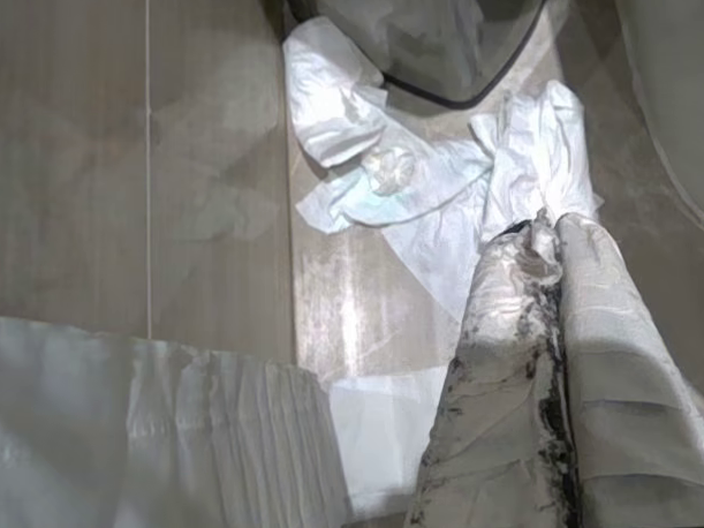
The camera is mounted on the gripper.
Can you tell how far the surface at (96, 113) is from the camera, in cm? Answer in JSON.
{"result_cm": 39.6}
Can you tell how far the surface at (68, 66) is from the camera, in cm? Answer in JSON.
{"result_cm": 37.5}
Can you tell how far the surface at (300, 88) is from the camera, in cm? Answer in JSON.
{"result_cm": 72.9}
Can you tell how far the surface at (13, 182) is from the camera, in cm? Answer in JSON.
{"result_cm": 32.8}
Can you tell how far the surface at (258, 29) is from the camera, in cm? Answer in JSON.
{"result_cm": 67.4}
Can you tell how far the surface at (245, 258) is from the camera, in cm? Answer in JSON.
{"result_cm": 60.1}
